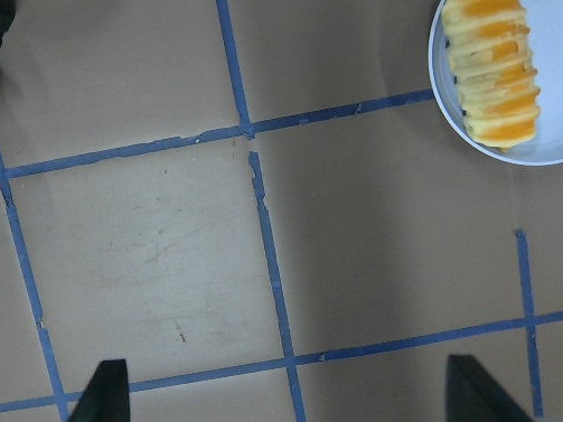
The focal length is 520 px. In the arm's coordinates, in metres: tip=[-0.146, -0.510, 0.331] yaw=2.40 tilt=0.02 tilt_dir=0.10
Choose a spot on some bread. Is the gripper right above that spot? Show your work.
Bread: at (487, 30)
Spot straight below the gripper: (262, 197)
Offset right in the picture: about 0.183 m
Offset up in the picture: about 0.143 m
Picture right, in the arm's axes = (cos(yaw), sin(yaw)) = (cos(2.40), sin(2.40)) = (-0.737, 0.675)
Picture up, in the arm's axes = (-sin(yaw), cos(yaw)) = (-0.675, -0.737)
Move = offset right * picture right + offset up * picture up = 0.183 * (-0.737, 0.675) + 0.143 * (-0.675, -0.737) = (-0.231, 0.018) m
Target = tip + move = (-0.146, -0.510) + (-0.231, 0.018) = (-0.377, -0.492) m
Distance to move = sqrt((-0.231)^2 + 0.018^2) = 0.232 m
Lined up (within 0.02 m)? 0.232 >= 0.02, so no
